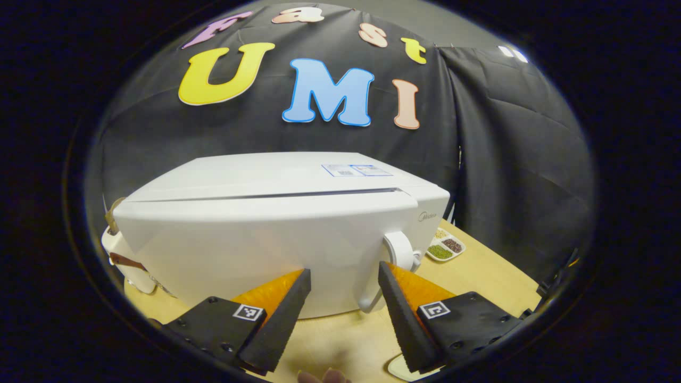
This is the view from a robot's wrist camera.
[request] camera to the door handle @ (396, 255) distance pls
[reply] About 13.8cm
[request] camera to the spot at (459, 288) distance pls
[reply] About 27.0cm
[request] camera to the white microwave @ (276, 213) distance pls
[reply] About 11.5cm
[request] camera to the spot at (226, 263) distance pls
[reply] About 11.3cm
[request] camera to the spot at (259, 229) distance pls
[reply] About 11.2cm
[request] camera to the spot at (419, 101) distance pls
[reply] About 70.9cm
